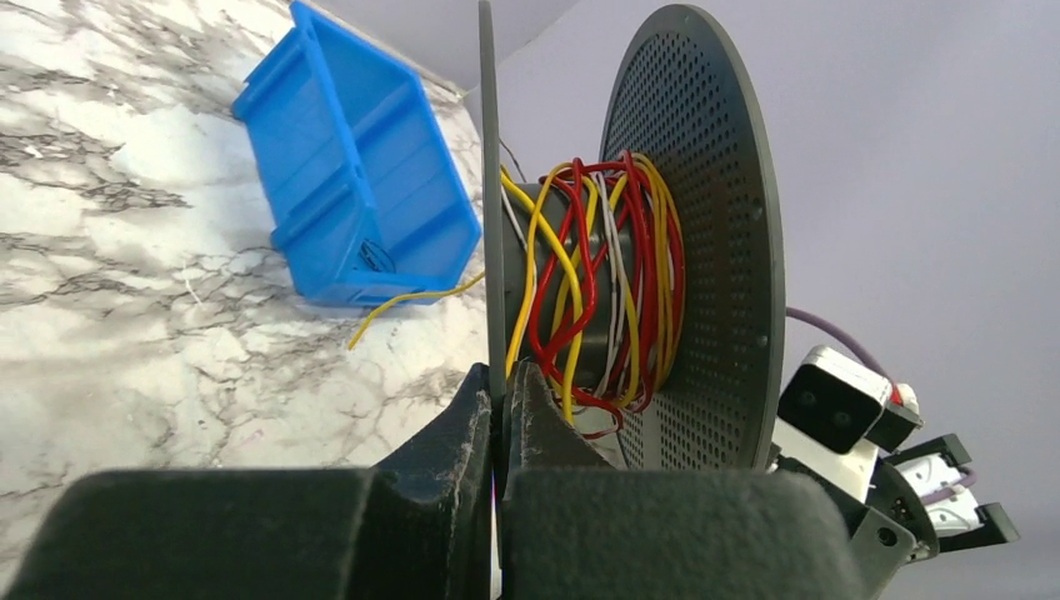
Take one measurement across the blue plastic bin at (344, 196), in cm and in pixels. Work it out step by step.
Physical size ≈ 18.1 cm
Edges: (265, 189), (434, 119)
Size in pixels = √((434 − 265)² + (189 − 119)²) = 183 px
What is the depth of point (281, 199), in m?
0.458
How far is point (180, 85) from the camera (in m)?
0.450
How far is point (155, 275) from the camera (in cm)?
35.9
